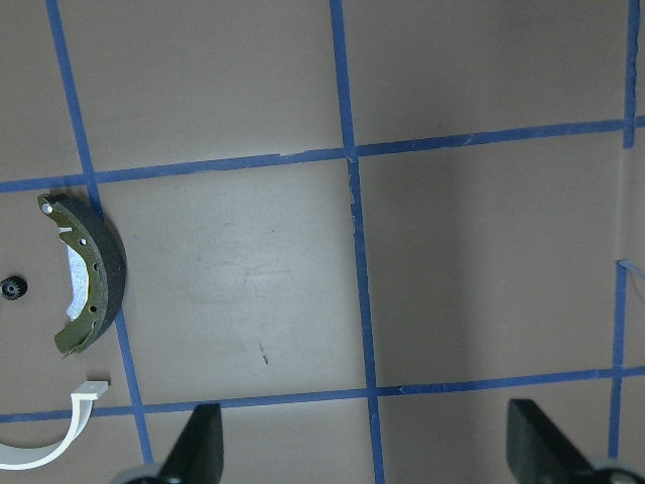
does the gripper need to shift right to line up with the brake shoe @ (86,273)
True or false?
false
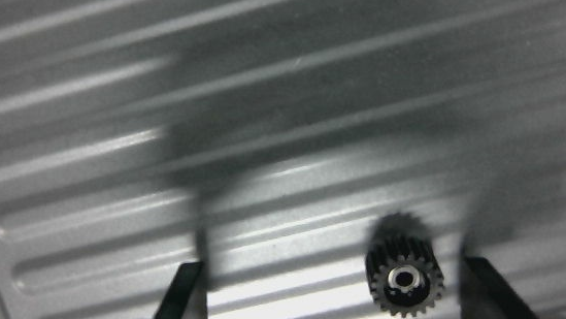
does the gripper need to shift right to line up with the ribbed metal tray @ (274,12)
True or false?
false
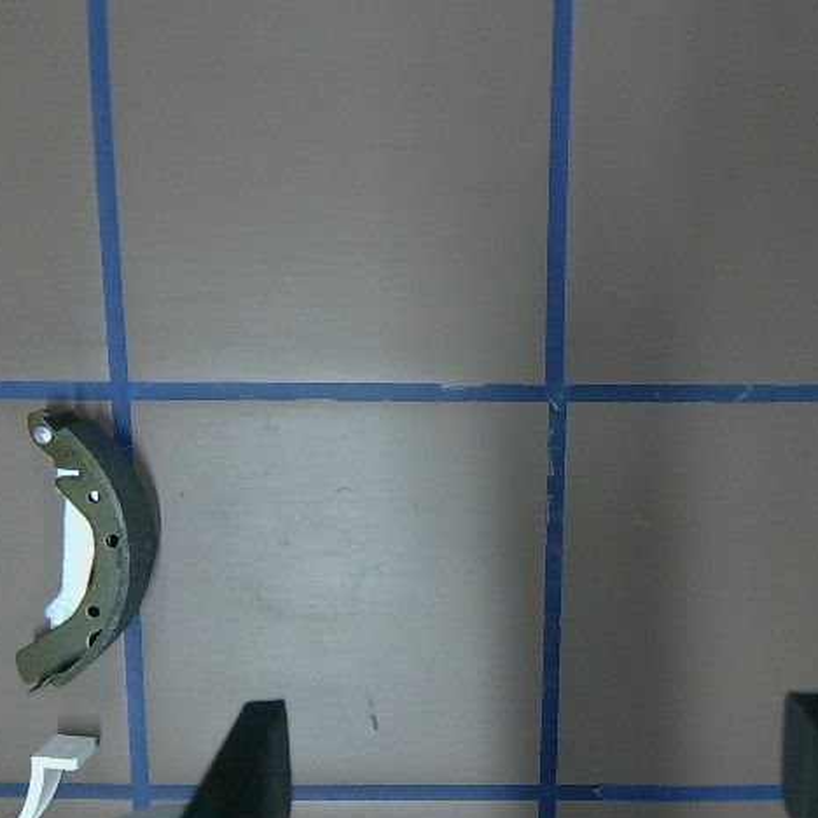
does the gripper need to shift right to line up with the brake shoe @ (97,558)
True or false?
false
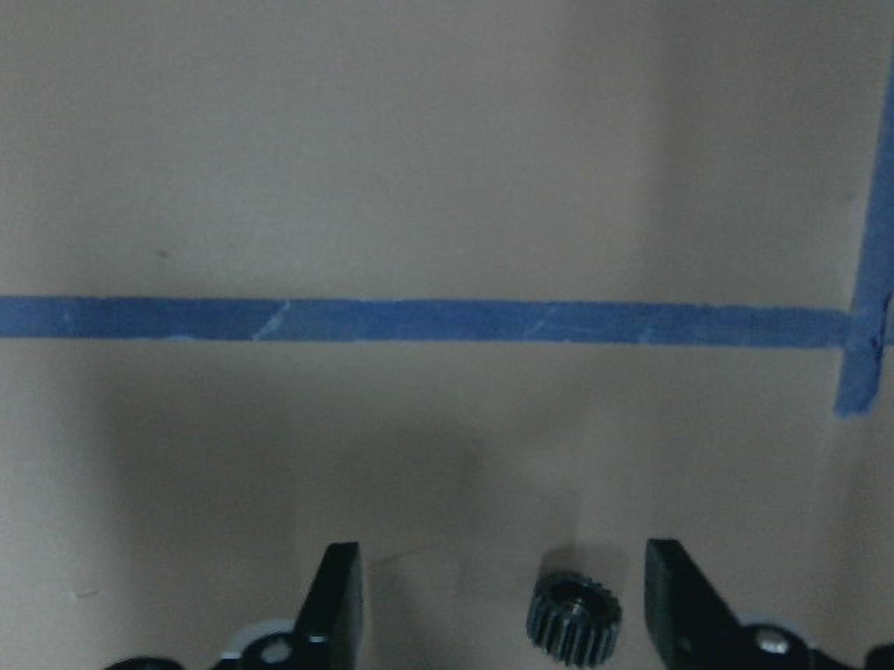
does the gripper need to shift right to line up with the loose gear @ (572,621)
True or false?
true
